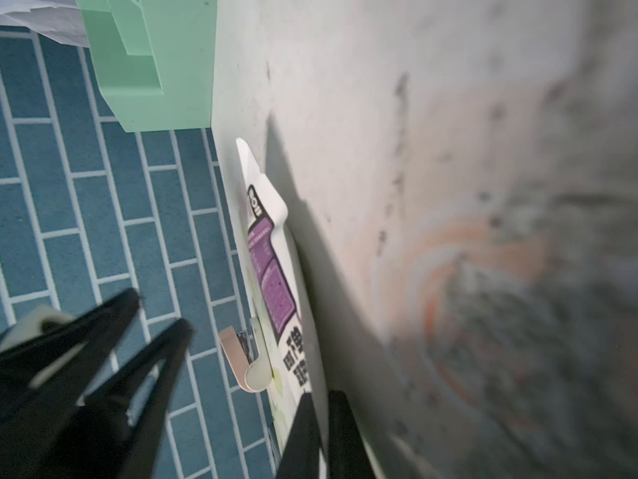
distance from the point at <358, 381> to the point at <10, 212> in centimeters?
42.6 centimetres
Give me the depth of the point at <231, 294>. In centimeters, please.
39.1 centimetres
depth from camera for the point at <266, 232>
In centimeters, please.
11.2 centimetres
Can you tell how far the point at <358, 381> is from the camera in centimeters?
8.4 centimetres
